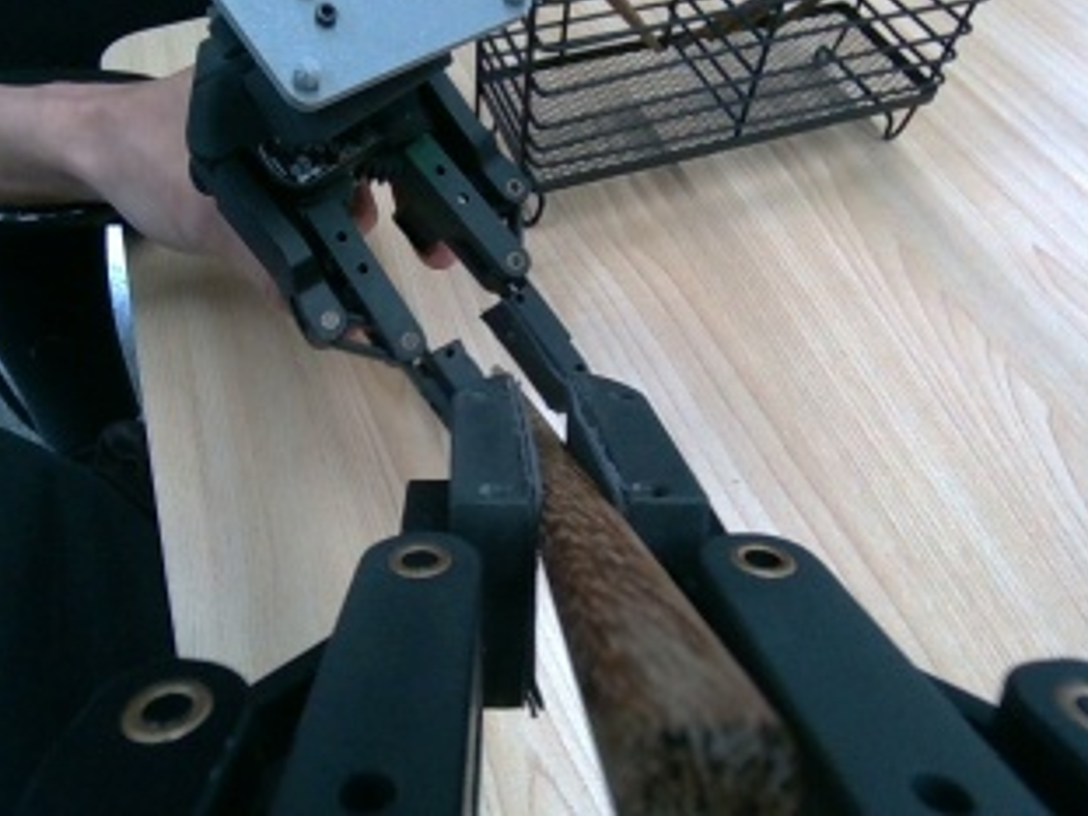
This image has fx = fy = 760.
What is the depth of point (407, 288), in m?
0.337
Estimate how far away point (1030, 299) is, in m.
0.321
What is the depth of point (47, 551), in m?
0.301
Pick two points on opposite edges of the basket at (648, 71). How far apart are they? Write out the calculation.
Real size ≈ 21.6 cm
Edges: (477, 84), (942, 84)
Size in pixels = 942 - 477 = 465 px
